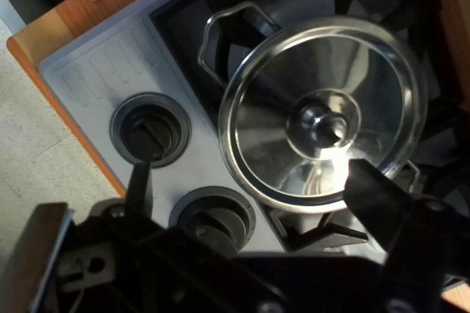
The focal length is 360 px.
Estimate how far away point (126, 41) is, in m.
0.203
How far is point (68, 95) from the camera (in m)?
0.215
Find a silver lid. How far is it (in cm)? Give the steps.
Location: (324, 104)
Endpoints: (230, 171), (413, 53)
Apparent span = √((413 − 230)² + (171 − 53)²) = 218 px
Actual span ≈ 10.2 cm
Depth = focal length × actual span ÷ apparent span = 360 × 10.2 ÷ 218 = 16.8 cm
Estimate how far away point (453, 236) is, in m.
0.108
